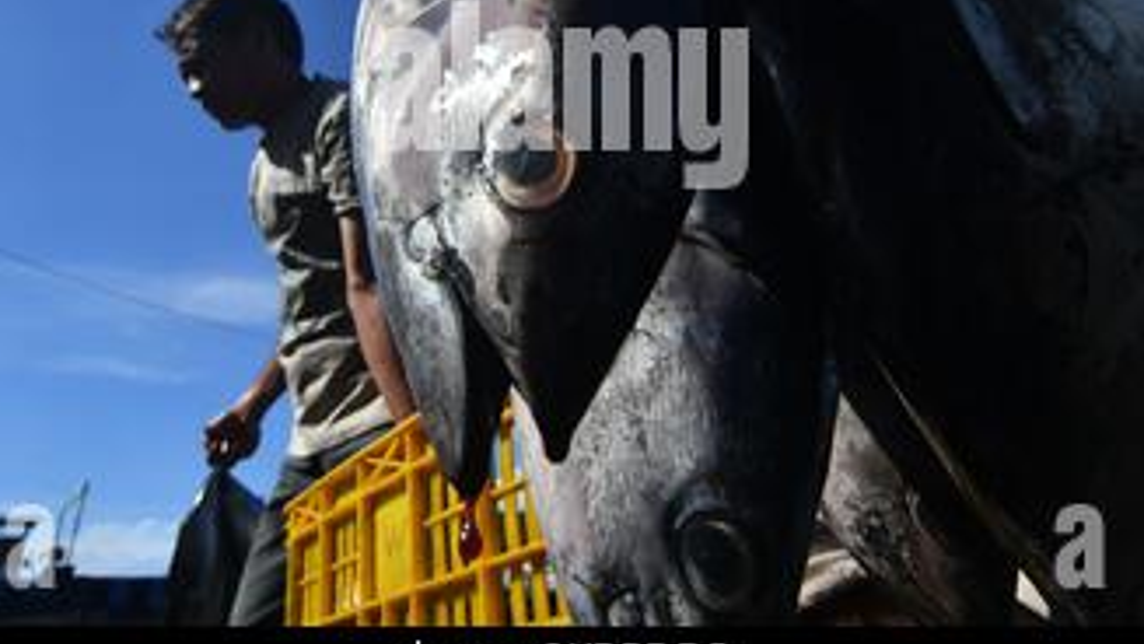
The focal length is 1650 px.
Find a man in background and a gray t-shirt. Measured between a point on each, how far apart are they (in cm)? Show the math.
Man in background: pixel (306, 257), depth ≈ 287.2 cm
Gray t-shirt: pixel (316, 271), depth ≈ 286.7 cm
Offset in the image plane ≈ 3.1 cm
Depth offset = 287.2 - 286.7 = 0.5 cm
Distance = √(offset in the image plane² + depth offset²) = √(3.1² + 0.5²) = 3.1 cm
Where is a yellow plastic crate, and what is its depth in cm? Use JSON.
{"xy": [418, 544], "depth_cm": 208.6}
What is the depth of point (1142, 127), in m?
1.175
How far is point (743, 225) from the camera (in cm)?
127.2
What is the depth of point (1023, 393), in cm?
117.1
